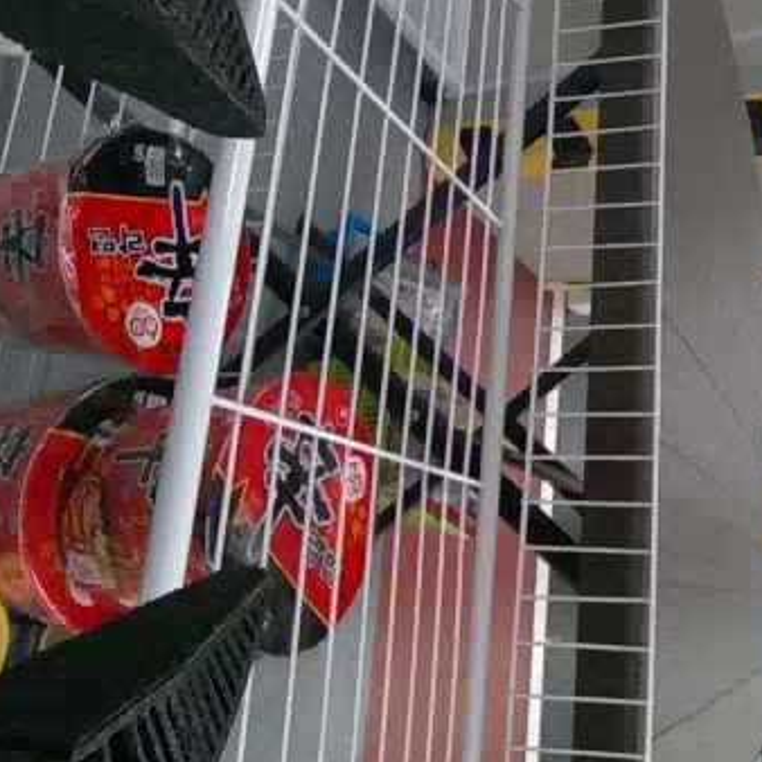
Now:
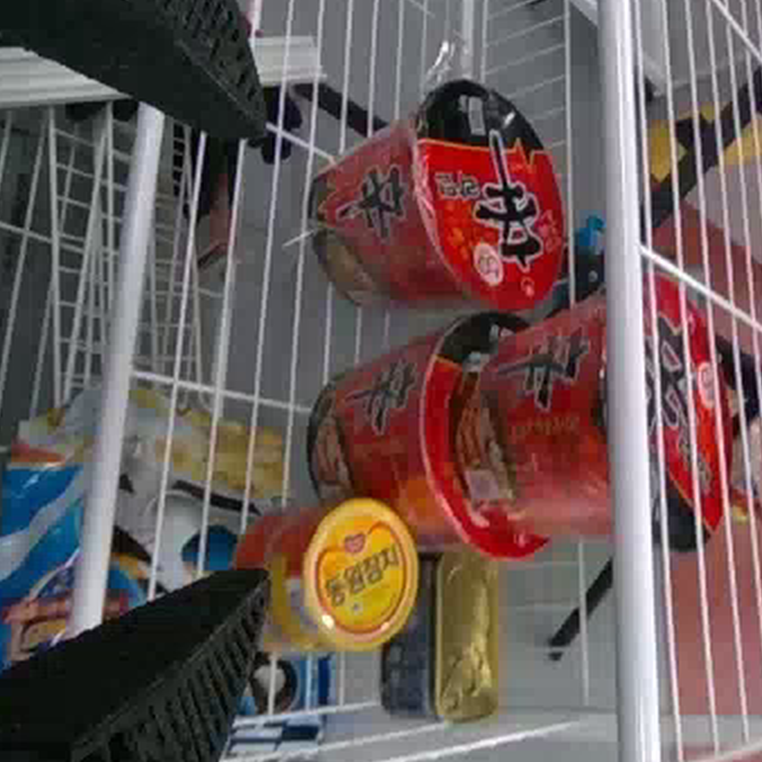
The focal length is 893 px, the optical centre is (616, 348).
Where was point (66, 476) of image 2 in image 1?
out of view
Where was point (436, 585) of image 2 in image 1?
hidden
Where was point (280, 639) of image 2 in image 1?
out of view
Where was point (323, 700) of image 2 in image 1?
out of view
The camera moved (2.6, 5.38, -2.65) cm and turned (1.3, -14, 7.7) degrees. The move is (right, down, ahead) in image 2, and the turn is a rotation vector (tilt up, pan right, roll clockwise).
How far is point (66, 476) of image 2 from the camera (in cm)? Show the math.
Same point in image 1: out of view, so can't triangulate
Estimated depth ≈ 54.7 cm
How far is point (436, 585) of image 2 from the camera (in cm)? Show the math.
Same point in image 1: hidden, so can't triangulate
Estimated depth ≈ 52.8 cm
